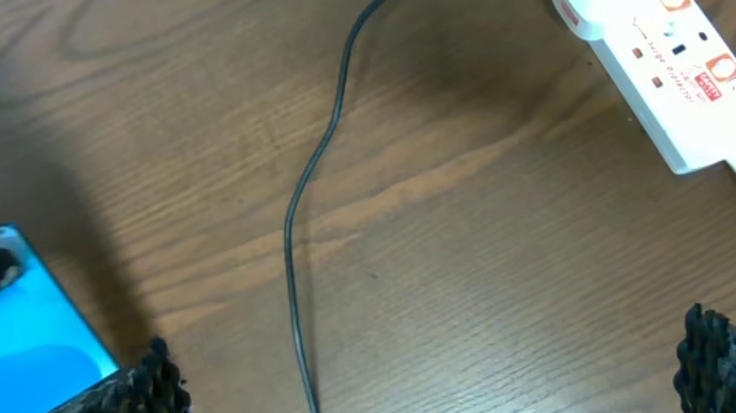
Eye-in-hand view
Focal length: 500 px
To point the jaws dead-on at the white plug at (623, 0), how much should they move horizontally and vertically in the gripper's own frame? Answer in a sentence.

Go 120 mm right and 56 mm up.

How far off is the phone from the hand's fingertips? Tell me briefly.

Something like 291 mm.

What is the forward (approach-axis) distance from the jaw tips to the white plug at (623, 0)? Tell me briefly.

About 239 mm, forward only.

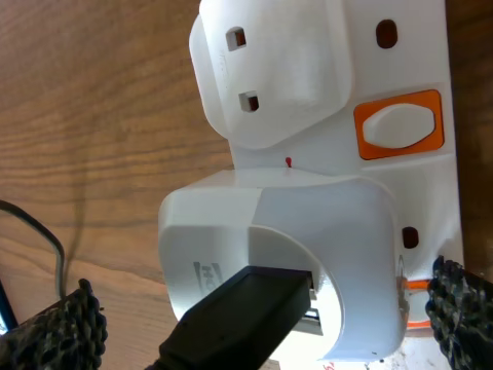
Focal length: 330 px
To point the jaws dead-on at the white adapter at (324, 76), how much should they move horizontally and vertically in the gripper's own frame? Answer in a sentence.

Go 18 mm right and 60 mm up.

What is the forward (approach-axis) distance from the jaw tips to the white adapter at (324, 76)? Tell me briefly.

About 18 mm, forward only.

